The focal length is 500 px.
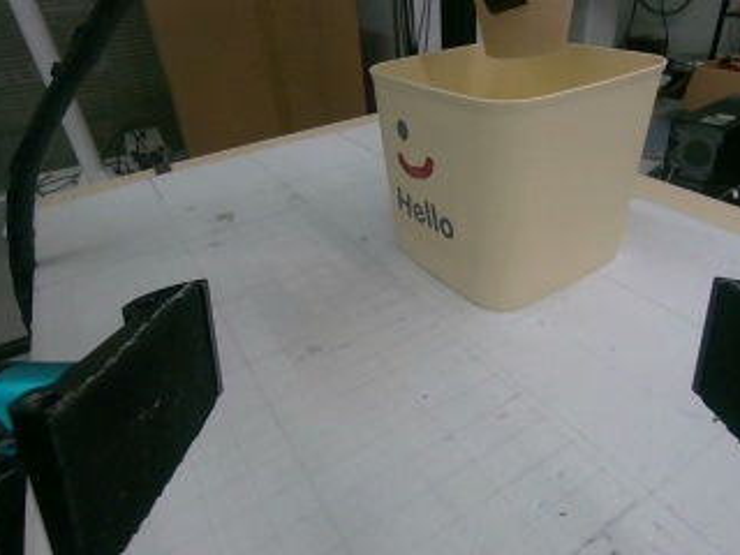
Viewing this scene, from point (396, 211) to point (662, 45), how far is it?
3645 millimetres

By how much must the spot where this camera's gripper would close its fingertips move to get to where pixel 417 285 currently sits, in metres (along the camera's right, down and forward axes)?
(0.020, 0.000, 0.267)

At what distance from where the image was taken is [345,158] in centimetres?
63.0

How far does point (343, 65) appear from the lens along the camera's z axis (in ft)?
6.60

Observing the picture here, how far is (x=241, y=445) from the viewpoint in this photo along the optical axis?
270mm

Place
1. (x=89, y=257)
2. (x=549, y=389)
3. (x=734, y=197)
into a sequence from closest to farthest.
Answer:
(x=549, y=389)
(x=89, y=257)
(x=734, y=197)

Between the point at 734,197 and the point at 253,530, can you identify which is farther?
the point at 734,197

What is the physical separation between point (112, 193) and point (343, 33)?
160.4 centimetres

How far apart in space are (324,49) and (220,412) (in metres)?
1.93

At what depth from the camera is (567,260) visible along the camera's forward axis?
341mm

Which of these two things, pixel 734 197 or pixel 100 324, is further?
pixel 734 197

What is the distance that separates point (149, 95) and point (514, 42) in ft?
7.59

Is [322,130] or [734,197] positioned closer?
[322,130]

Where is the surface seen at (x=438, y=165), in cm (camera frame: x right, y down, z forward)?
(4.4, -7.2, 31.9)

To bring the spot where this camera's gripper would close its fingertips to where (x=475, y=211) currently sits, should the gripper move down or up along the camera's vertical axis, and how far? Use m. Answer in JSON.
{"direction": "up", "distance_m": 0.047}

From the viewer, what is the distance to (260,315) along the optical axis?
0.37 metres

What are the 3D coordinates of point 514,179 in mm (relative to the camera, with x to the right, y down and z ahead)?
(83, -57, 284)

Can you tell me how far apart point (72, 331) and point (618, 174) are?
0.40 metres

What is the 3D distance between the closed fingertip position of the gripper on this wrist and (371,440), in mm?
170

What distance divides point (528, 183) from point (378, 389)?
5.83 inches

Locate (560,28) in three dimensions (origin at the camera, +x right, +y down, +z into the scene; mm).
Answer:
(119, -155, 304)

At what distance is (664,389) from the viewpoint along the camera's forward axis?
0.27 m

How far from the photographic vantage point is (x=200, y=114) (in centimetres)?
190.9

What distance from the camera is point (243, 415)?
28.9 cm

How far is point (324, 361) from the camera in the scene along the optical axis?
318mm

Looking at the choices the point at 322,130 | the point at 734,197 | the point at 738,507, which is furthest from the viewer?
the point at 734,197

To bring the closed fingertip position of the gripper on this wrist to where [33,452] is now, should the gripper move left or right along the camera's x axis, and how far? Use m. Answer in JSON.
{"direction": "left", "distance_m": 0.053}
